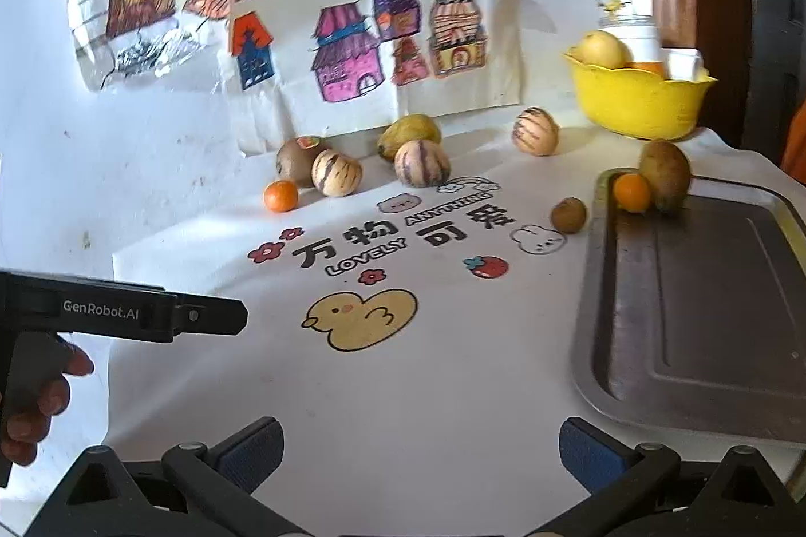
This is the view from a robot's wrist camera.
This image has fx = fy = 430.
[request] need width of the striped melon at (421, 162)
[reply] About 5.2 centimeters
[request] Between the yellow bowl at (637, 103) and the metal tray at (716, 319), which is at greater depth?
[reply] The yellow bowl
